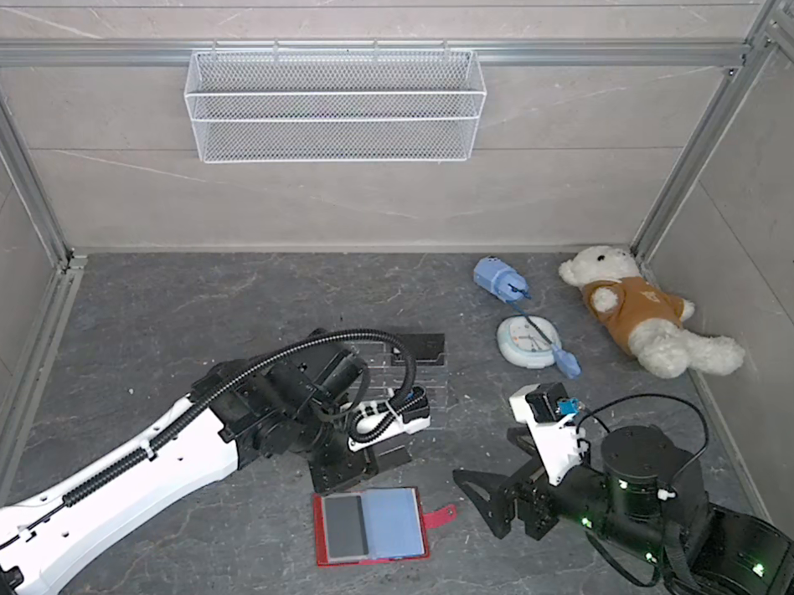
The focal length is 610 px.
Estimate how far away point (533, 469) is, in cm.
59.5
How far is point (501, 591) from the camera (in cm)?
82.7
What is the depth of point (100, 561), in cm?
85.0
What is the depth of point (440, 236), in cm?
124.9
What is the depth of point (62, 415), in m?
0.993
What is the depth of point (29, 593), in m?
0.409
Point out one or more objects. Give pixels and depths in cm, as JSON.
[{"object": "blue plastic bottle", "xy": [495, 274], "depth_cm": 111.5}]
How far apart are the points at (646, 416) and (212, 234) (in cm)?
86.6
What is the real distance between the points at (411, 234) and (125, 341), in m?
0.594
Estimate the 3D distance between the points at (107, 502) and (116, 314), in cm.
73.9
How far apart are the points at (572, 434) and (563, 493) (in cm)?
5.8
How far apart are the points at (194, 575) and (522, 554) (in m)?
0.457
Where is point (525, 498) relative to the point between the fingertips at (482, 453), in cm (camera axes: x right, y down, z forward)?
1.5, 1.9, -10.1
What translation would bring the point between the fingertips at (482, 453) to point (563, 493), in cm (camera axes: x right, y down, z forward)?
5.1, 1.4, -10.2
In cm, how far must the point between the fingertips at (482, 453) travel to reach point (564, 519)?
11.8
